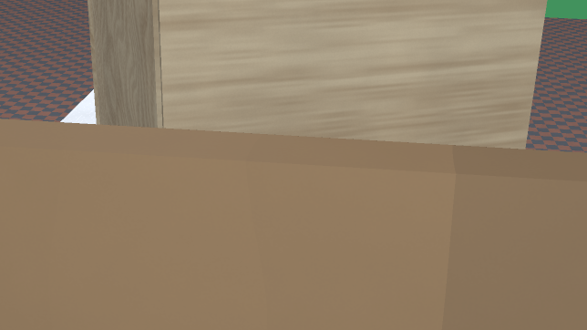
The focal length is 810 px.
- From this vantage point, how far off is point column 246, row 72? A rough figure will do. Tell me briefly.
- Estimated at 41 cm.
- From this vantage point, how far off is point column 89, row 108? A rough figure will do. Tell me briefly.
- Estimated at 151 cm.
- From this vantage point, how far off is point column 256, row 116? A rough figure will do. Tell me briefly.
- Estimated at 42 cm.
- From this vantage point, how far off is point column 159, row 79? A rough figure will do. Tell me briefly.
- Estimated at 40 cm.
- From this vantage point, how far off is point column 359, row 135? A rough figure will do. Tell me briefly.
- Estimated at 45 cm.
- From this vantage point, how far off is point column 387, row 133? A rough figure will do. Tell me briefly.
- Estimated at 46 cm.
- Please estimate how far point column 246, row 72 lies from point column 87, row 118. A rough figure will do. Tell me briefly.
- Around 110 cm, point to point.
